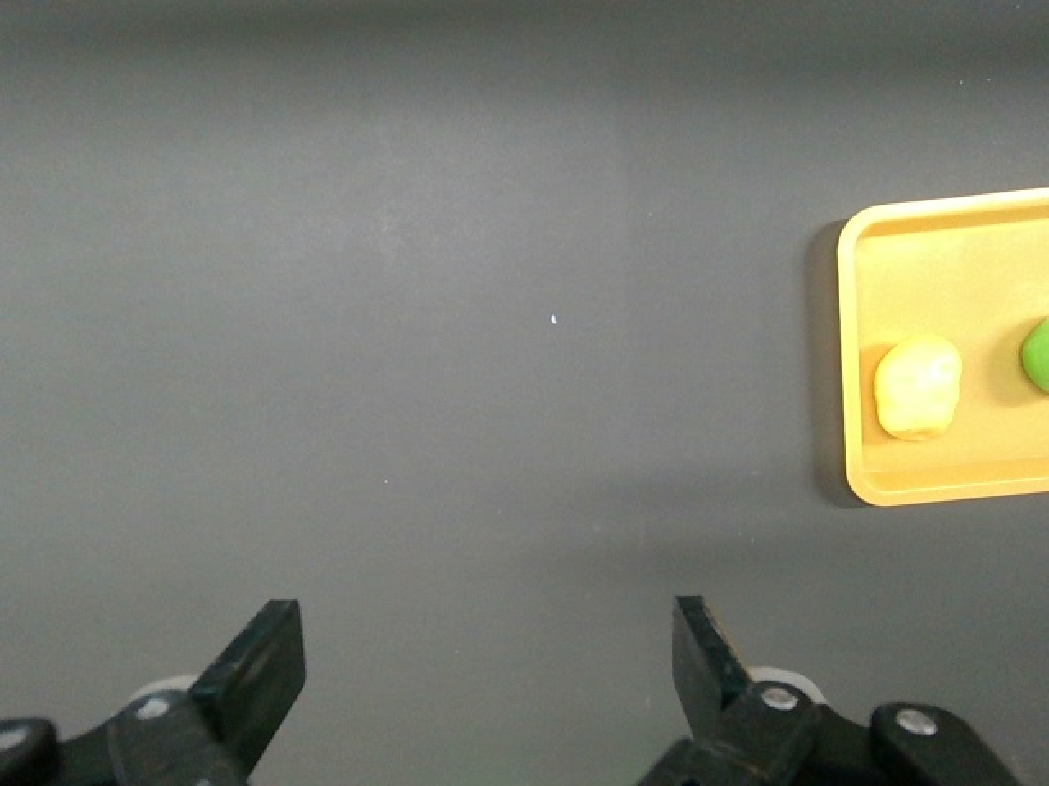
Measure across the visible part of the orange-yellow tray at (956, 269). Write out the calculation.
True size ≈ 26.1 cm
Edge pixels: (942, 200), (953, 498)
Size in the image = sqrt((953 - 942)^2 + (498 - 200)^2) = 298 px
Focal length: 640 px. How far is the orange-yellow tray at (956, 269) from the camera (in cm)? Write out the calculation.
Depth = focal length * true size / size in the image = 640 * 26.1 / 298 = 56.1 cm
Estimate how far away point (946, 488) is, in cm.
56.2
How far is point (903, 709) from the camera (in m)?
0.10
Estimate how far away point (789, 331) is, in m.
0.58
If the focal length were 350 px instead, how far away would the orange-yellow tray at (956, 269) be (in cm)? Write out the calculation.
Depth = focal length * true size / size in the image = 350 * 26.1 / 298 = 30.7 cm
